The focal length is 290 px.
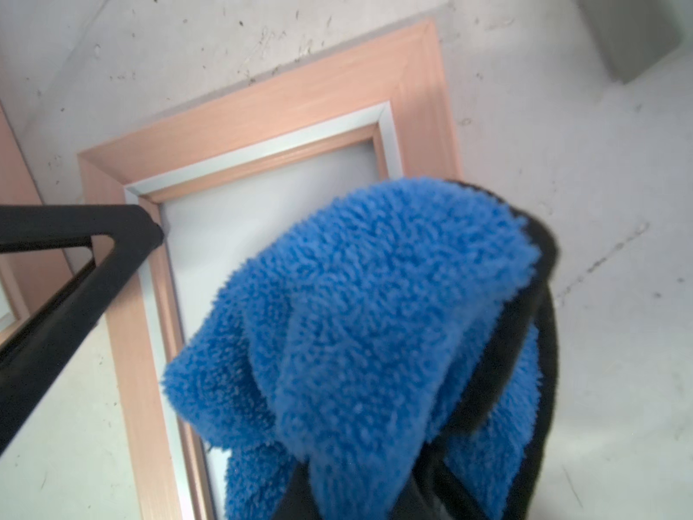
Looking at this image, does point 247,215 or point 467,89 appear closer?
point 467,89

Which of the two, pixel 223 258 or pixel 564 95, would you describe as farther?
pixel 223 258

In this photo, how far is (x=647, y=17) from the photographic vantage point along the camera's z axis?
7.7 centimetres

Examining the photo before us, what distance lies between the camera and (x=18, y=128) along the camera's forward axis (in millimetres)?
153

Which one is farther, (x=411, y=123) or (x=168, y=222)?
(x=168, y=222)

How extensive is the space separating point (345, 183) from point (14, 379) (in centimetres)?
11.0

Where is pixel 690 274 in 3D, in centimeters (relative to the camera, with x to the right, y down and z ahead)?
(10.6, 0.4, 8.9)

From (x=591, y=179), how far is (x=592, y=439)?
81 mm

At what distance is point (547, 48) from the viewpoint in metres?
0.093

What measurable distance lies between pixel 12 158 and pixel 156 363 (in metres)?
0.129

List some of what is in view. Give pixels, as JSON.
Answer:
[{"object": "cloth", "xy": [364, 315]}]

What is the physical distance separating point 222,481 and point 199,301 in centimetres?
7.8

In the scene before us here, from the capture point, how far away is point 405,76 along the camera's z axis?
0.338 ft

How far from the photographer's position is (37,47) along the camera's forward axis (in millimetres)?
146

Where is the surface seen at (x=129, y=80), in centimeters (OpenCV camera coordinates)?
(-10.0, -7.7, 13.4)

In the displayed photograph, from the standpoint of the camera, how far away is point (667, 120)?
87 millimetres

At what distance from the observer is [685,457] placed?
93mm

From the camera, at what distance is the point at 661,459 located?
0.094 metres
